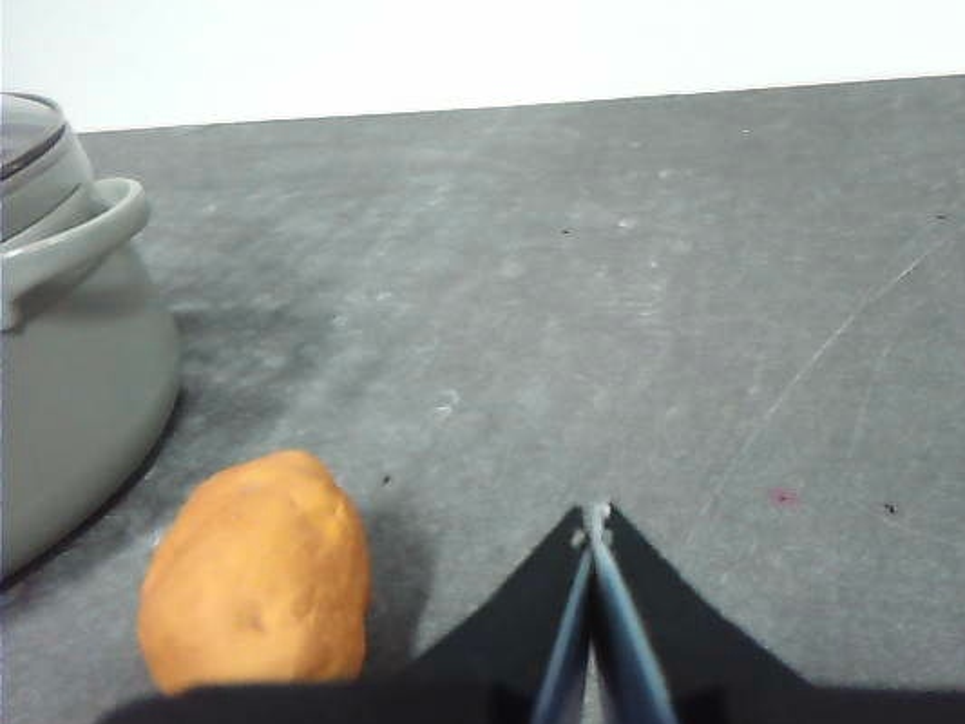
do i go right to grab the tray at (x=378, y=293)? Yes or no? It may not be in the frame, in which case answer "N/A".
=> N/A
